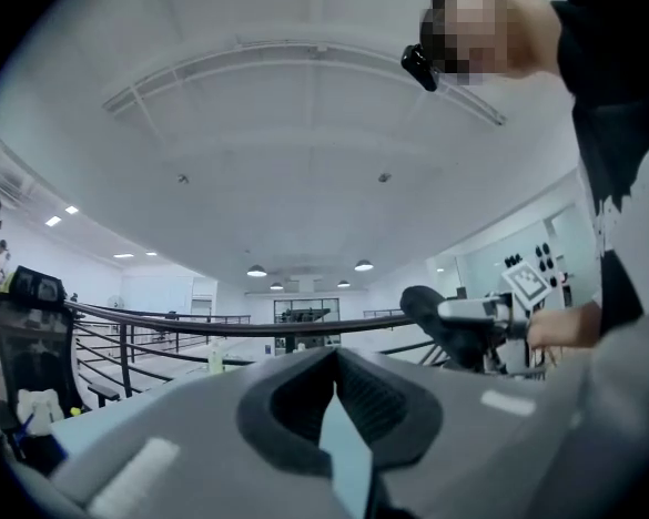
Prompt: From this vantage point, how far off is the point at <226, 296>? Roughly is fine.
Response: 6.1 m.

Prompt: Tell me which of the point at <305, 133> and the point at <283, 154> is more distant from the lens.
Response: The point at <283, 154>.

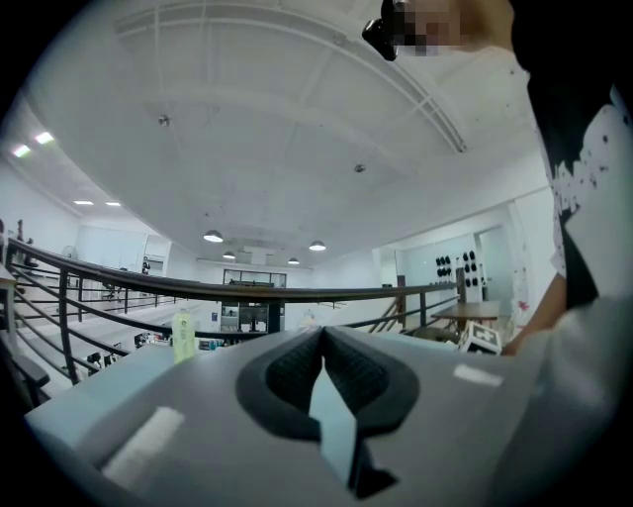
Prompt: From this vantage point, how far off is the point at <371, 240>? Roughly is fine.
Response: 4.4 m.

Prompt: Tell me which of the point at <431, 193> and the point at <353, 227> is more distant from the lens.
Response: The point at <353, 227>.

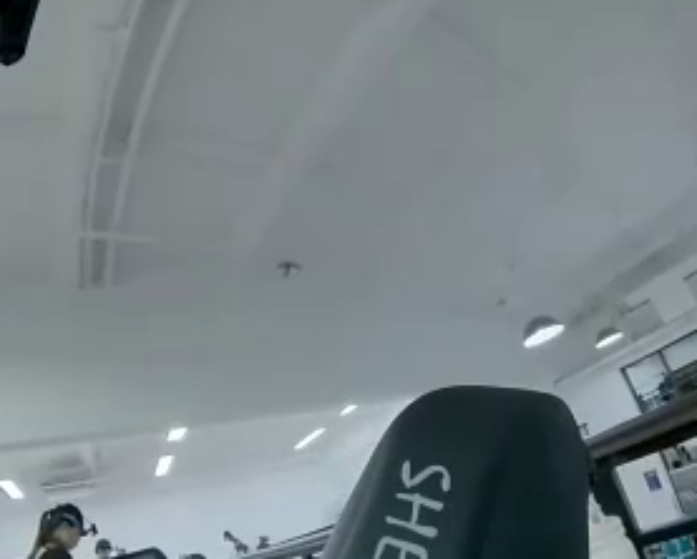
Prompt: From this vantage point, how far off is the point at <343, 240>? Roughly is fine.
Response: 4.1 m.

Prompt: Tell me which of the point at <514, 240> and the point at <293, 237> is more distant from the lens.
Response: The point at <514, 240>.

